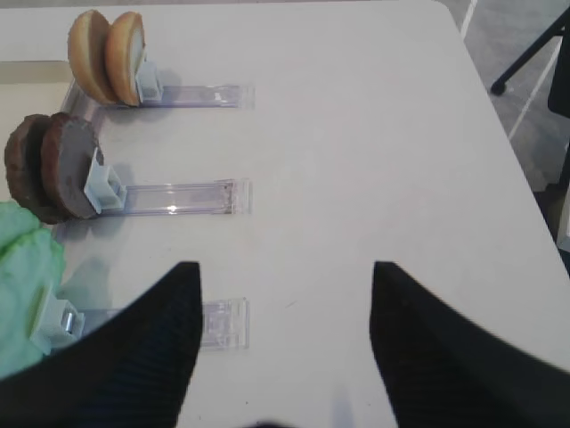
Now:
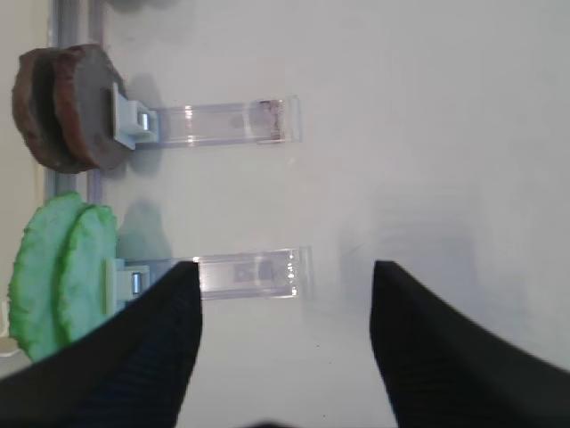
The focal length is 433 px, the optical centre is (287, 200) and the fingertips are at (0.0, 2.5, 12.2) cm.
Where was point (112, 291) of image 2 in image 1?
[40, 314]
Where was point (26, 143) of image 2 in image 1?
[7, 175]
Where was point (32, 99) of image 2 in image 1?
[24, 140]
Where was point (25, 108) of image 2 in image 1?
[16, 145]
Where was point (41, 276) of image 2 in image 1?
out of view
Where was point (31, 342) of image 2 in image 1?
out of view
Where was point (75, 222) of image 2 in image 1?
[27, 233]
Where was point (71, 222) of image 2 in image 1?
[23, 232]
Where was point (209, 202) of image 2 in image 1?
[158, 261]
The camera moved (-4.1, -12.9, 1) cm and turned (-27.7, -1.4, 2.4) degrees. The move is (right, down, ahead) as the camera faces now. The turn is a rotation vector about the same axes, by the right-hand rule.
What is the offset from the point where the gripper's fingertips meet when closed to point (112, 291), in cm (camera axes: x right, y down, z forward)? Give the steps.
Match in image 1: (40, 314)
Lens distortion: small
With the camera's turn undone = (40, 314) rotated by (27.7, 1.4, -2.4) degrees = (57, 110)
Disparity in y = 110 - 291 = -181 px
Pixels from centre = 110 - 200 = -90 px
Depth = (focal length · move down - pixels from centre · move ahead) / disparity = (433 · (-12.9) - (-90) · 1) / (-181) = (-5585.7 - (-90)) / (-181) = -5495.7 / (-181) = 30.4 cm
Right of the camera = (x - centre x) · depth / focal length = (112 - 287) · 30.4 / 433 = -12.3 cm
Down from the camera = (y - centre y) · depth / focal length = (291 - 200) · 30.4 / 433 = 6.4 cm
Offset = (right, down, depth) - fingertips = (-12.3, 6.4, 30.4) - (0.0, 2.5, 12.2) = (-12.3, 3.9, 18.2) cm
Is that point where the fingertips would close? no
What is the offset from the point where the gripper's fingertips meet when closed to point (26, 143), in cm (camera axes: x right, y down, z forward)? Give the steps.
Match in image 1: (7, 175)
Lens distortion: small
With the camera's turn undone = (7, 175) rotated by (27.7, 1.4, -2.4) degrees = (-25, -43)
Disparity in y = -43 - 143 = -186 px
Pixels from centre = -43 - 200 = -243 px
Depth = (focal length · move down - pixels from centre · move ahead) / disparity = (433 · (-12.9) - (-243) · 1) / (-186) = (-5585.7 - (-243)) / (-186) = -5342.7 / (-186) = 28.7 cm
Right of the camera ≈ -17.1 cm
Down from the camera ≈ -3.8 cm
Offset = (right, down, depth) - fingertips = (-17.1, -3.8, 28.7) - (0.0, 2.5, 12.2) = (-17.1, -6.3, 16.5) cm
Is that point where the fingertips would close? no
